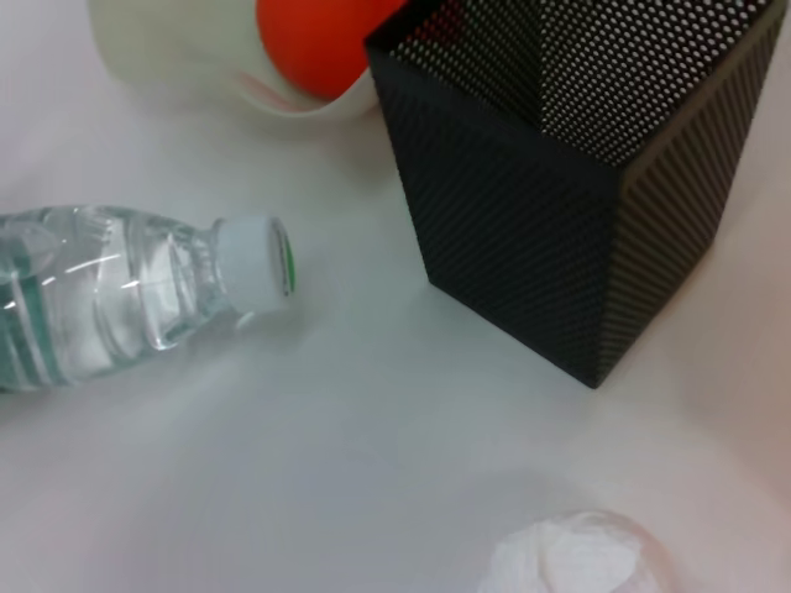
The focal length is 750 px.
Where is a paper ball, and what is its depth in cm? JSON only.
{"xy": [576, 561], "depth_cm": 21.7}
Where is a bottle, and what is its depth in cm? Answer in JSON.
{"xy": [113, 309], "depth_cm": 24.4}
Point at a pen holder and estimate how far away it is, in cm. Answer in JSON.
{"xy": [581, 209], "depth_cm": 16.6}
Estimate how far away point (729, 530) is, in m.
0.215
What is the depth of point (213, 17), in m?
0.352
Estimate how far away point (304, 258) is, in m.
0.288
